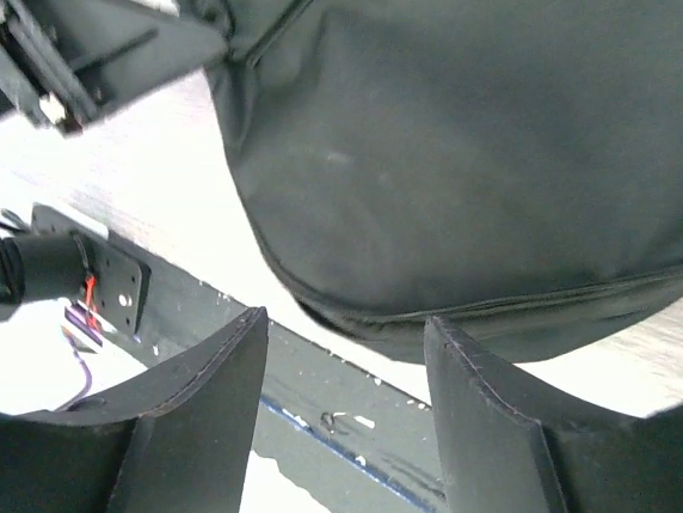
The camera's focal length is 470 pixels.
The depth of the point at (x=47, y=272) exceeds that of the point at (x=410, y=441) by 12.9cm.
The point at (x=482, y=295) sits 20.4cm from the camera.
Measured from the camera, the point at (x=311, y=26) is 23.6cm away.
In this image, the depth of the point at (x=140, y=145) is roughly 39.9cm.
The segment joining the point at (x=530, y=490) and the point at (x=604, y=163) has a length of 15.4cm.
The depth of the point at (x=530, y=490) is 6.2cm.
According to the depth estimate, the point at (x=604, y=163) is 17.8cm from the camera.
